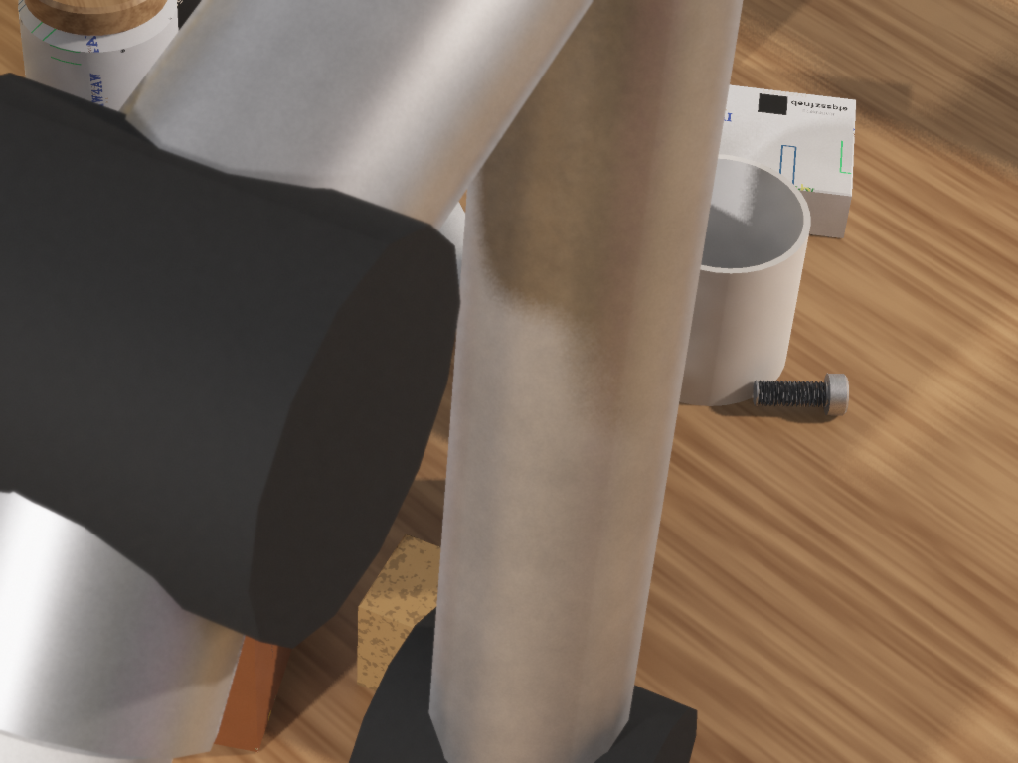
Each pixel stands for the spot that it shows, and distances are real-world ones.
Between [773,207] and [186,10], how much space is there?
1.052ft

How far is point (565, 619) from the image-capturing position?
74.8 cm

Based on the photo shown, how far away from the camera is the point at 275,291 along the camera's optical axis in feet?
1.462

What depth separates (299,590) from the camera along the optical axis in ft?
1.563

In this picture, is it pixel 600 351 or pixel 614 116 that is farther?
pixel 600 351

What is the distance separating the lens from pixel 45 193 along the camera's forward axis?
1.509 ft

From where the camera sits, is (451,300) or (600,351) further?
(600,351)

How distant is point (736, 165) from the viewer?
111.3 centimetres

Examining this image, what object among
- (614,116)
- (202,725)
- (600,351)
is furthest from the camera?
(600,351)

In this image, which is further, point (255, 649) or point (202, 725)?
point (255, 649)

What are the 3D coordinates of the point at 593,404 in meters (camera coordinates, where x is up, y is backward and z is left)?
(-0.006, -0.687, -0.023)

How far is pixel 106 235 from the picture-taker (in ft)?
1.490

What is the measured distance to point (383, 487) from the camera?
1.646 ft

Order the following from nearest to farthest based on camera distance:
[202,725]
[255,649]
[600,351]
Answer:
[202,725]
[600,351]
[255,649]

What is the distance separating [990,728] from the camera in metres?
1.001

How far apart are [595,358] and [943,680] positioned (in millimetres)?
394

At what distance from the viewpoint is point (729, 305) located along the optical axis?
3.523 feet

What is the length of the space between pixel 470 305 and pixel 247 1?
0.206m

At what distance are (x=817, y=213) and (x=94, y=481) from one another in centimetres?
77.4

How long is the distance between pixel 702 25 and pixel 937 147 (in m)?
0.663

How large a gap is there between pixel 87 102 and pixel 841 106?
0.777 meters

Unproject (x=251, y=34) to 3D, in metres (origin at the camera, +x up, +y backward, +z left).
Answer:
(0.067, -0.486, 0.050)

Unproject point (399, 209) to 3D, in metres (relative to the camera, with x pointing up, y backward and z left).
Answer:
(0.033, -0.490, 0.021)
